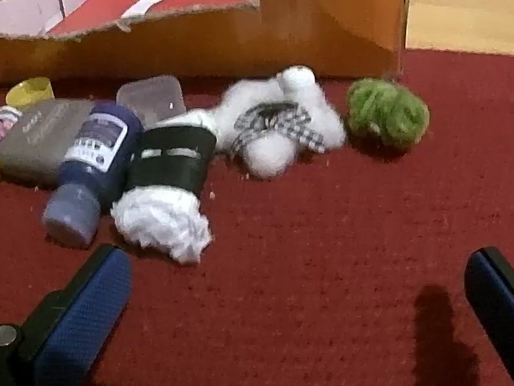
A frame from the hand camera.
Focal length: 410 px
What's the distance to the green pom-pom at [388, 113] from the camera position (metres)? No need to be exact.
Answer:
0.17 metres
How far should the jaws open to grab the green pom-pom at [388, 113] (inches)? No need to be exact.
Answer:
1 inch
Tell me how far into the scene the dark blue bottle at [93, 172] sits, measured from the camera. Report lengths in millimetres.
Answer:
139 millimetres
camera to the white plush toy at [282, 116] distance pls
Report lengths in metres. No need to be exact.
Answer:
0.17 metres
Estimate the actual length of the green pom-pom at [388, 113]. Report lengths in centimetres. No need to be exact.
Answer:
4 centimetres
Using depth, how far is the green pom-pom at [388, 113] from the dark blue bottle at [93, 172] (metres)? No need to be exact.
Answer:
0.12 metres
